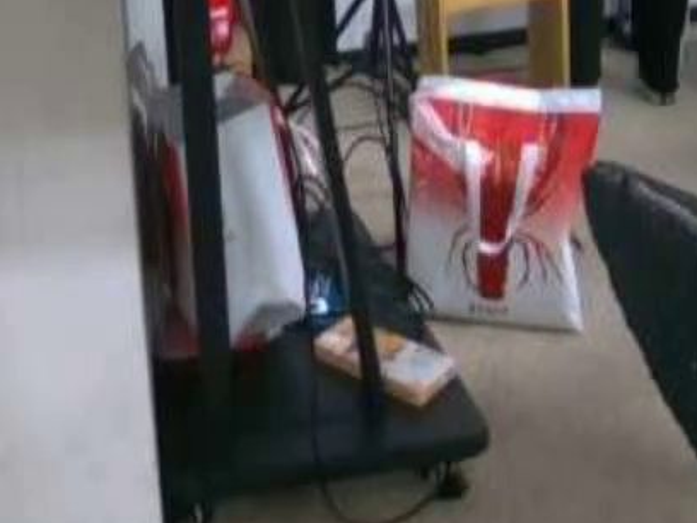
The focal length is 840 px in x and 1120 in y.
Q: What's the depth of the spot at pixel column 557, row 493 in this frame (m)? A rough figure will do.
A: approximately 1.1 meters
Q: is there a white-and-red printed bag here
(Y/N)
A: Y
